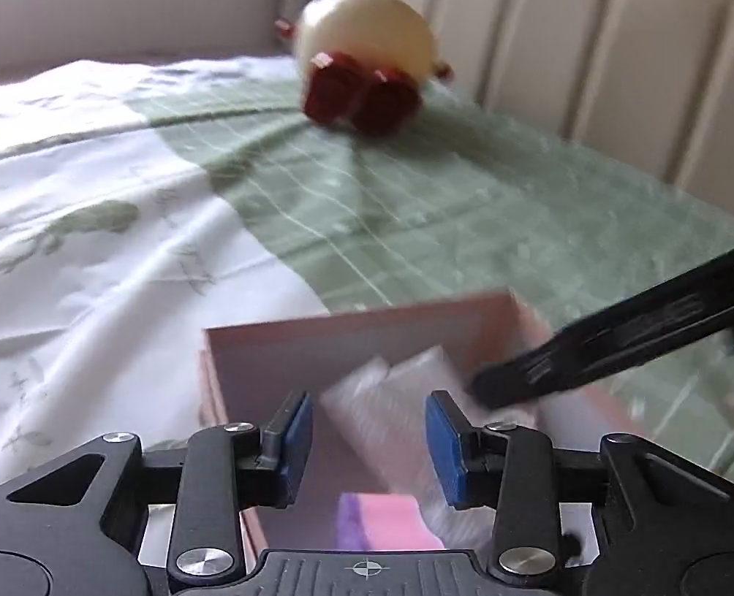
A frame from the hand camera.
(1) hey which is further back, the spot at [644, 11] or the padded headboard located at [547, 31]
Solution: The padded headboard located at [547, 31]
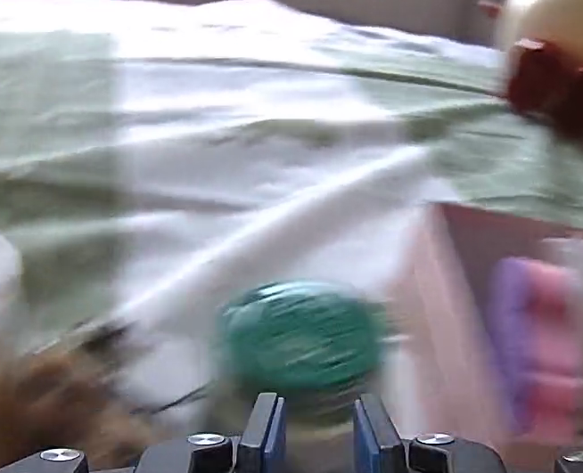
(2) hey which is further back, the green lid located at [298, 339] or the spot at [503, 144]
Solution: The spot at [503, 144]
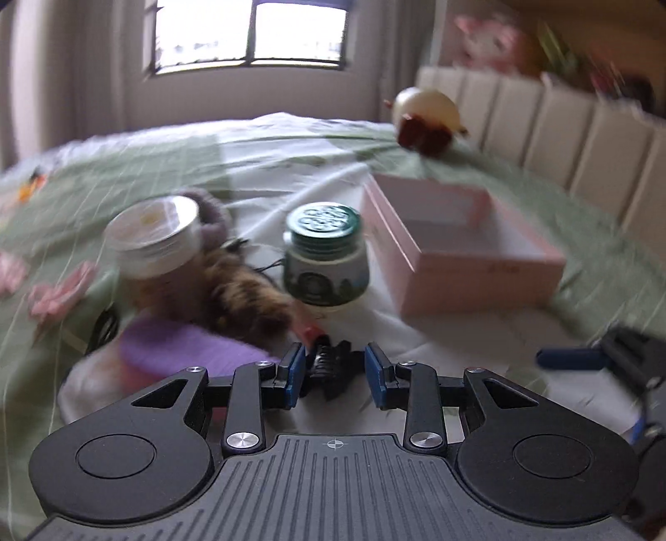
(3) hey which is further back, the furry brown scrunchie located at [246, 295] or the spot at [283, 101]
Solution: The spot at [283, 101]
